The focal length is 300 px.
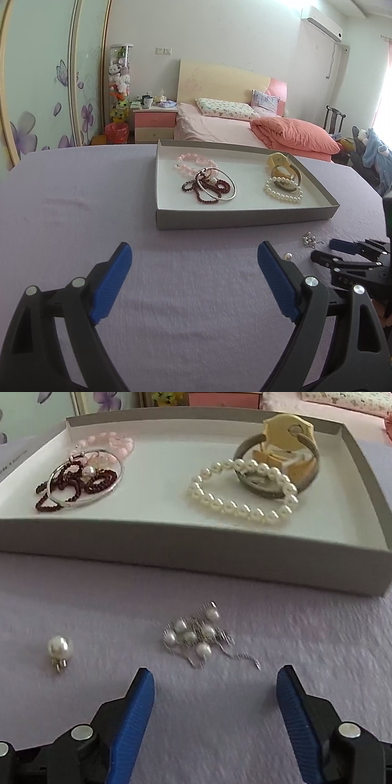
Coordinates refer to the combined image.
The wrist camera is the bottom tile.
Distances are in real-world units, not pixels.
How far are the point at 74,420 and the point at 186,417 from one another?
143 millimetres

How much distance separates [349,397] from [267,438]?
5.185 ft

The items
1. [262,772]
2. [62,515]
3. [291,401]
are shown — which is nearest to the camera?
[262,772]

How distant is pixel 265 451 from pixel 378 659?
0.174m

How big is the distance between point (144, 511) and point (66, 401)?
1399 mm

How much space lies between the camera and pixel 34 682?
12.9 centimetres

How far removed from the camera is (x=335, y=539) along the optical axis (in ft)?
0.577

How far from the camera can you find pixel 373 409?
123.7 cm

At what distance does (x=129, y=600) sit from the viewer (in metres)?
0.157

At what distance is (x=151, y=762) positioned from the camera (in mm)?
104

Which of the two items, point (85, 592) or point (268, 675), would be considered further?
point (85, 592)

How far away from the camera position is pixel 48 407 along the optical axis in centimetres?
103.5

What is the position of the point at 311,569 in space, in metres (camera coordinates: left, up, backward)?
(-0.058, 0.010, -0.141)

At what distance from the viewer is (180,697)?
12.2 centimetres

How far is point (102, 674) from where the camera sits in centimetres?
13.0

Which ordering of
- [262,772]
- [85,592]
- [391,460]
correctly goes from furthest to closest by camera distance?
1. [391,460]
2. [85,592]
3. [262,772]

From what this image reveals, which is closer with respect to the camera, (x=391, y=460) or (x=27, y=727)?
(x=27, y=727)

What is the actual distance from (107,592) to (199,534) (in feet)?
0.202

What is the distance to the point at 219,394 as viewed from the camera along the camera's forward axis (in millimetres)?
1552

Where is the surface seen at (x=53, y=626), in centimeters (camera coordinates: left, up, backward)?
(7.9, -2.0, -15.0)

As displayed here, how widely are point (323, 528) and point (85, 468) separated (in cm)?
20.5

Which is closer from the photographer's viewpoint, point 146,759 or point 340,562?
point 146,759

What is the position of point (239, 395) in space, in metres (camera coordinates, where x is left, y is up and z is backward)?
(-0.245, 1.179, -1.532)
